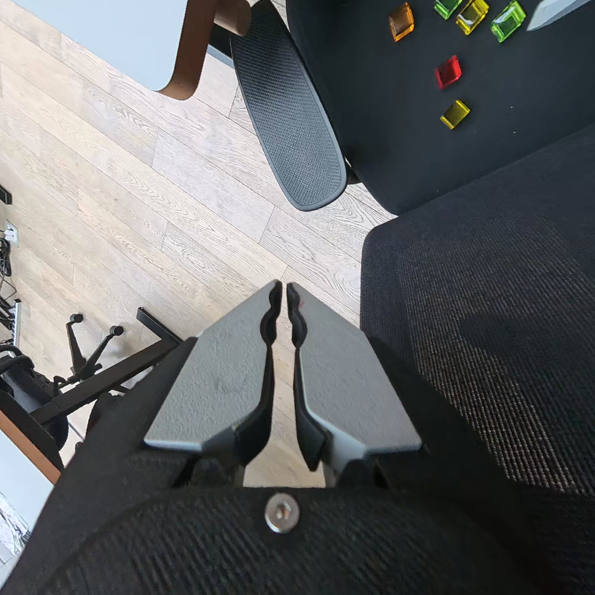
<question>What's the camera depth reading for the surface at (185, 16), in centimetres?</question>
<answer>23.6cm.</answer>
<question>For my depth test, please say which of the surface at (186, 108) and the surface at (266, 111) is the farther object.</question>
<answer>The surface at (186, 108).</answer>
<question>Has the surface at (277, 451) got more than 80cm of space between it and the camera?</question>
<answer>Yes.</answer>
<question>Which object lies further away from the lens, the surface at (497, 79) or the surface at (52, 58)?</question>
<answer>The surface at (52, 58).</answer>
